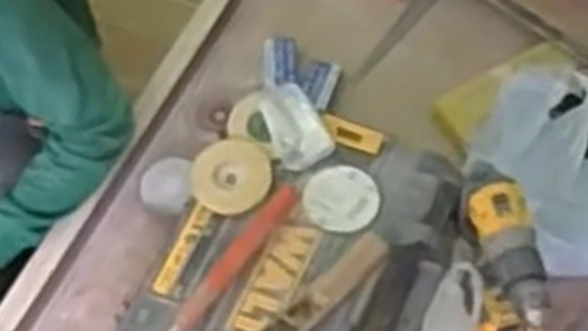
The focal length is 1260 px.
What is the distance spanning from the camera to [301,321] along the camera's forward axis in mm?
1479

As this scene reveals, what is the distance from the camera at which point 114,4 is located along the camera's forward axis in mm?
2379

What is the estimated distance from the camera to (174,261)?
1581mm

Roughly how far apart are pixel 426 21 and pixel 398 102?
6.00 inches

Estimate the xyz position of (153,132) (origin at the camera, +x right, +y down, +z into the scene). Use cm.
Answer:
(-20.1, -4.8, 179.7)

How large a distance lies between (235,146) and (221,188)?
6.0 cm

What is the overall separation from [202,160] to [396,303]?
0.308 m

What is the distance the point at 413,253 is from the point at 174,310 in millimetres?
311

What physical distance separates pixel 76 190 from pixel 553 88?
0.647 metres

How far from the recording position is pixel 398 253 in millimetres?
1611

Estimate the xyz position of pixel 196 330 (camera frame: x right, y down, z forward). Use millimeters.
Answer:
(-116, 196, 1514)

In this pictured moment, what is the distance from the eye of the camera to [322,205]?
5.217 feet

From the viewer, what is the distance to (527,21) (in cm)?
181.1

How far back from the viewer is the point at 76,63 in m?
1.616

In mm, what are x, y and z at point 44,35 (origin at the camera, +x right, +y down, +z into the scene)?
(-311, -162, 1567)

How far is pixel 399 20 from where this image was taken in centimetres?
185.3

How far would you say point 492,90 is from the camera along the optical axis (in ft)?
5.640

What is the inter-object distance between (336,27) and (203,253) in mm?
471
